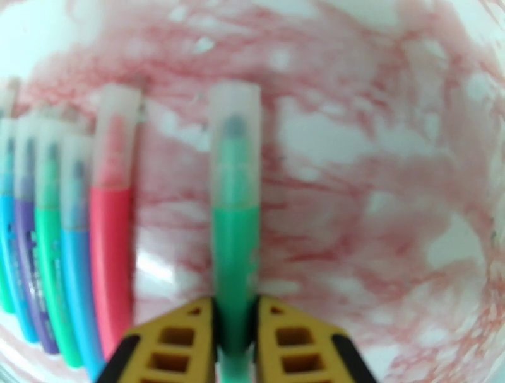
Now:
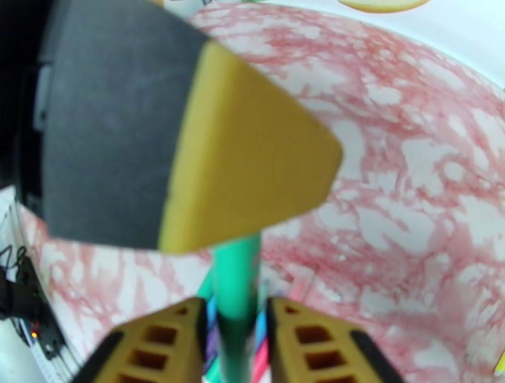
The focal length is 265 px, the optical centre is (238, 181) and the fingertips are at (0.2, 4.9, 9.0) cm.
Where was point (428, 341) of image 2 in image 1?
[446, 216]
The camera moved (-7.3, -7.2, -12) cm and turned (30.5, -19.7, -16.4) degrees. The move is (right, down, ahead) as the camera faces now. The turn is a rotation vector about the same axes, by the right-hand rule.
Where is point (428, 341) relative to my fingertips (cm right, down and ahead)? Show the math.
Match in image 1: (446, 216)
Lens distortion: too large to triangulate
Estimated depth ≈ 15.3 cm
Right of the camera ≈ 17.8 cm
Down from the camera ≈ 14.9 cm
Offset = (right, down, depth) - fingertips = (17.8, 14.9, 15.3) - (0.2, 4.9, 9.0) = (17.6, 10.0, 6.3) cm
Between the fingers? no
